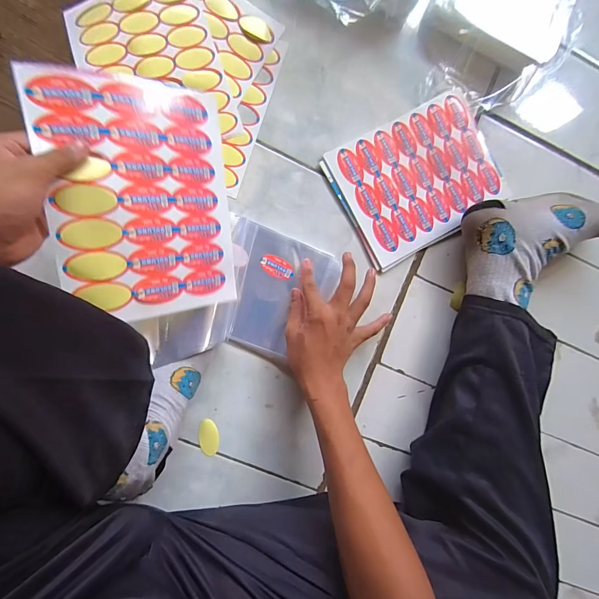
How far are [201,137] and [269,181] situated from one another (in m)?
0.118

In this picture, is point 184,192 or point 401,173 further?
point 401,173

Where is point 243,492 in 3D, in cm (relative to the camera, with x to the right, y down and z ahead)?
(-7.4, 25.6, 44.8)

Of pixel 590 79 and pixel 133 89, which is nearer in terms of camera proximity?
pixel 133 89

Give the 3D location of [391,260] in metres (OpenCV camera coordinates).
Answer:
(0.129, -0.055, 0.473)

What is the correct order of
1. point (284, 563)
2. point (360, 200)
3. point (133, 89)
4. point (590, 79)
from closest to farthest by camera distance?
point (133, 89), point (284, 563), point (360, 200), point (590, 79)

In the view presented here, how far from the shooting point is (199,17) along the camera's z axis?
1.484ft

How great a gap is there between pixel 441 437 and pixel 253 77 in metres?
0.532

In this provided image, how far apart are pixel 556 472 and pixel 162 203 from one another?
69.2cm

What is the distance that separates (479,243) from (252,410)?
14.72 inches

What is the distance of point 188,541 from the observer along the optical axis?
0.338 metres

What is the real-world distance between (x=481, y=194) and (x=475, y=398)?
290mm

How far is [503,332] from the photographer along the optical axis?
41.6cm

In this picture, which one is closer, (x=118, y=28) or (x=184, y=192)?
(x=184, y=192)

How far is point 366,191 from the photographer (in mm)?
470

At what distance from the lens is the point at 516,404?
40.2 cm

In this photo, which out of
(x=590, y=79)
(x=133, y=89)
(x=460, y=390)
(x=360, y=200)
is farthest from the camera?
(x=590, y=79)

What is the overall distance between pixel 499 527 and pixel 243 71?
638 millimetres

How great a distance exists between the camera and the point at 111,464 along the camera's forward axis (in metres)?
0.287

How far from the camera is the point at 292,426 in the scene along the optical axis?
0.461 m

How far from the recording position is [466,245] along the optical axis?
1.516 ft

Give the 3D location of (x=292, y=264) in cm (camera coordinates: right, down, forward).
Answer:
(-1.0, -4.8, 45.7)

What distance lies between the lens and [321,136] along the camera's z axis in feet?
1.537
